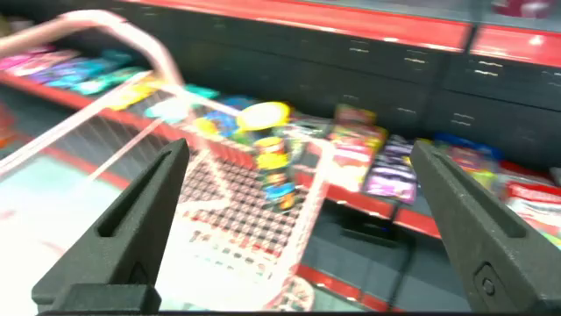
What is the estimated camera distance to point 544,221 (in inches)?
24.05

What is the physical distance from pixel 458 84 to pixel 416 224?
1.221 ft

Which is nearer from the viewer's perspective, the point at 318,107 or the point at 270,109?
the point at 270,109

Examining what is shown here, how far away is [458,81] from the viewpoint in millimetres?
719

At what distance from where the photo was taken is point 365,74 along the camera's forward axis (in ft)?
2.655

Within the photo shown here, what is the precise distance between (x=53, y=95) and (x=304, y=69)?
0.991 m

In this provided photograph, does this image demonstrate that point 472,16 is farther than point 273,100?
No

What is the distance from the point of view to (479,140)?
2.582 feet

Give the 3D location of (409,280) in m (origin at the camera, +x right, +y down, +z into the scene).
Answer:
(0.429, 0.390, 0.953)

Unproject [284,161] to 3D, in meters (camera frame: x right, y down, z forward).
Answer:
(0.005, -0.004, 0.481)

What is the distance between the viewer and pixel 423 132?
2.757 ft

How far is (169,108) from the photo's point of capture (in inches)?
36.34

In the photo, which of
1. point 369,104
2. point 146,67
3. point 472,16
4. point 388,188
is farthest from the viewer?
point 146,67

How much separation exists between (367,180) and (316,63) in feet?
1.253

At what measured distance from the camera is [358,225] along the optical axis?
3.443 feet

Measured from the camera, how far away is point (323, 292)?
37.86 inches

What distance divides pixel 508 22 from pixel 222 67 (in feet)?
2.695

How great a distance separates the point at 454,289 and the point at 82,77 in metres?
1.546

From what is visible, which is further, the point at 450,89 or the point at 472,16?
the point at 450,89

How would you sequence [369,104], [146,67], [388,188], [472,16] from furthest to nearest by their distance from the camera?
[146,67]
[369,104]
[388,188]
[472,16]

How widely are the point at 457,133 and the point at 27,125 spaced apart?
7.234 feet

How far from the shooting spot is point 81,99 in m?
1.046

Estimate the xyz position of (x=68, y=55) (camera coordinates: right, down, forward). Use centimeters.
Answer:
(-93.9, -47.6, 124.8)
